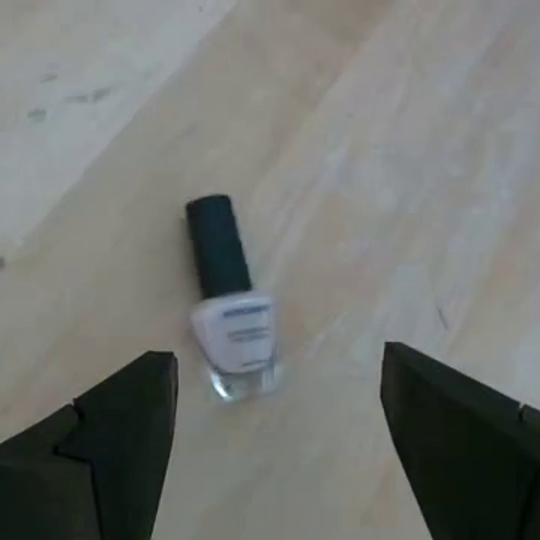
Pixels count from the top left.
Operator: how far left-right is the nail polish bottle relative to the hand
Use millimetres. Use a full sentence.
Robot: The left-right offset of the nail polish bottle with respect to the end effector is 11 mm to the left.
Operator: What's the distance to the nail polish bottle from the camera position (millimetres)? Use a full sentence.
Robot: From the look of it, the nail polish bottle is 148 mm from the camera.
